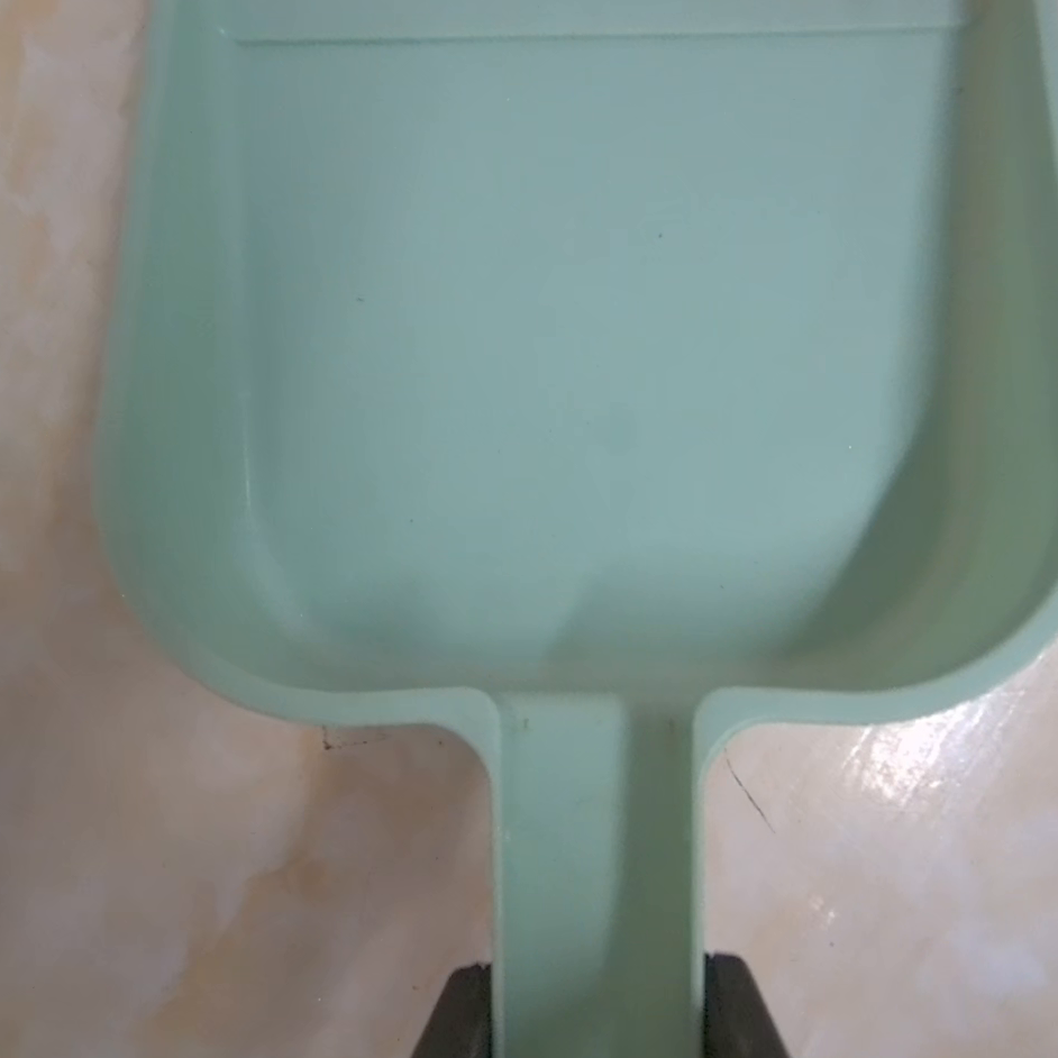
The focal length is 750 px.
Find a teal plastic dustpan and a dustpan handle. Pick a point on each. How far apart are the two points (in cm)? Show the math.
Teal plastic dustpan: pixel (608, 444), depth ≈ 13.3 cm
Dustpan handle: pixel (637, 1020), depth ≈ 7.9 cm
Offset across the image ≈ 6.6 cm
Depth offset = 13.3 - 7.9 = 5.4 cm
Straight-line distance = √(offset across the image² + depth offset²) = √(6.6² + 5.4²) = 8.5 cm
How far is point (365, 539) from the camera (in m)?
0.134
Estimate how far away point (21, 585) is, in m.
0.148
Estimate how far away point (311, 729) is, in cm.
14.7
